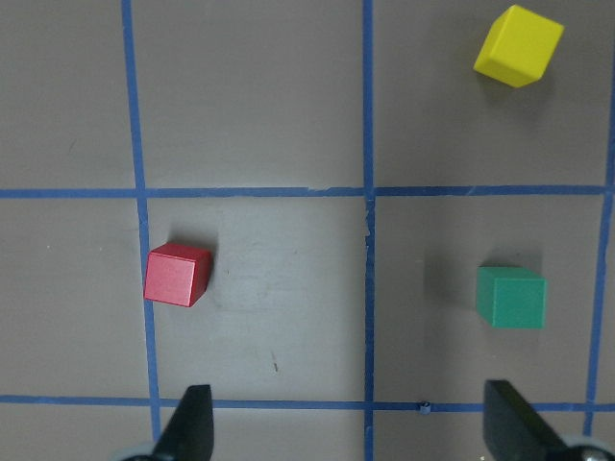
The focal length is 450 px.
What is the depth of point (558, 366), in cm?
48.0
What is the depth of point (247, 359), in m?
0.493
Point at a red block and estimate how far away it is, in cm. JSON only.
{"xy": [178, 273], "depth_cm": 42.9}
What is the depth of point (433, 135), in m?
0.448
